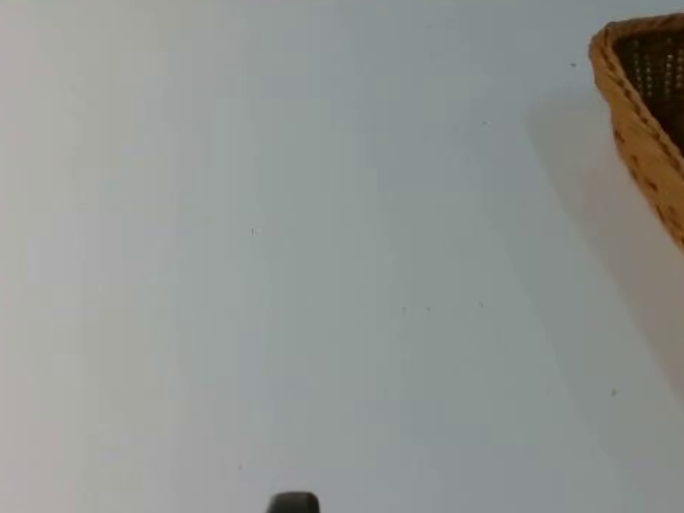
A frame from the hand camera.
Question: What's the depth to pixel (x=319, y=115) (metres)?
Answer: 0.627 m.

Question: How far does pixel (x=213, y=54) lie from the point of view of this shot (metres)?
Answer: 0.674 m.

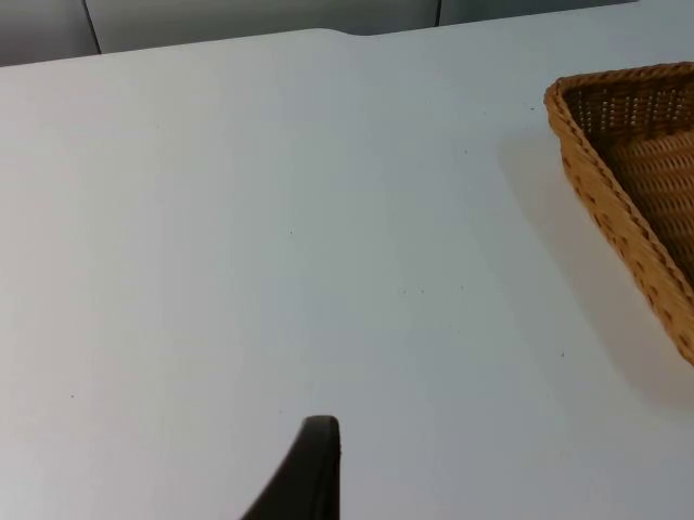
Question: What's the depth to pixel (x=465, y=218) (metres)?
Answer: 0.560 m.

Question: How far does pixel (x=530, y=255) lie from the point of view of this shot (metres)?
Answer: 0.533 m.

